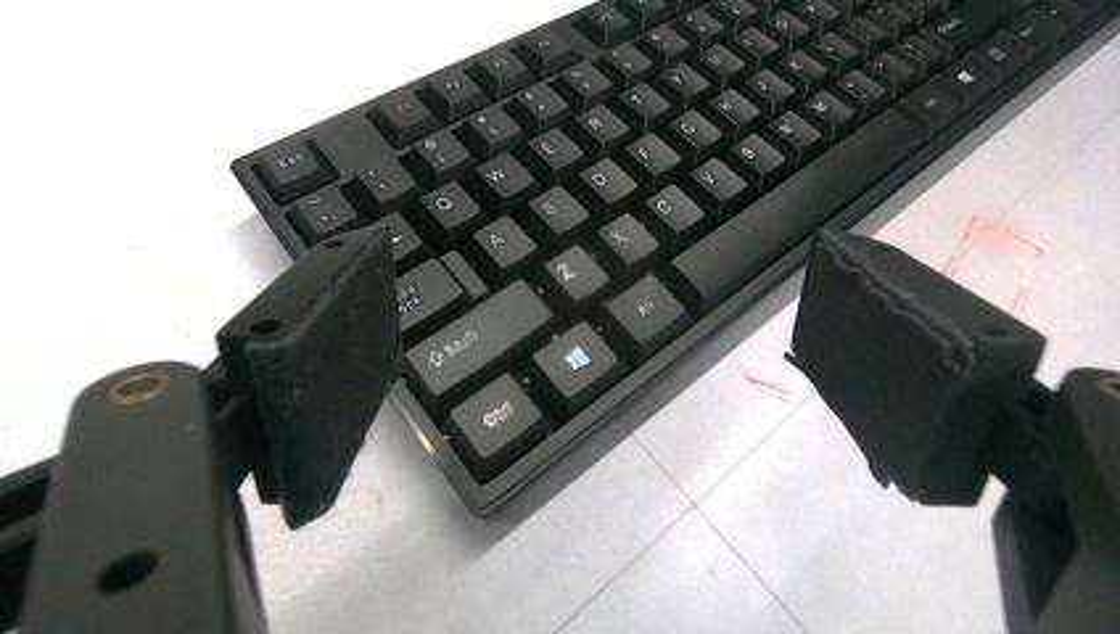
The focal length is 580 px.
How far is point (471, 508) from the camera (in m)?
0.126
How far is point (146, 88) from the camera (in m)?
0.204
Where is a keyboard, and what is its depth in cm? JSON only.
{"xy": [600, 178], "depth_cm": 16.9}
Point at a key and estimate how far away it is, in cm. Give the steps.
Pixel: (455, 360)
Opposite edges: (413, 391), (539, 300)
Apparent size = √((539 - 413)² + (391 - 300)²) = 155 px
Physical size ≈ 3.8 cm
Distance = focal length × physical size / apparent size = 580 × 3.8 / 155 = 14.2 cm
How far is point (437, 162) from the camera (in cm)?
16.7
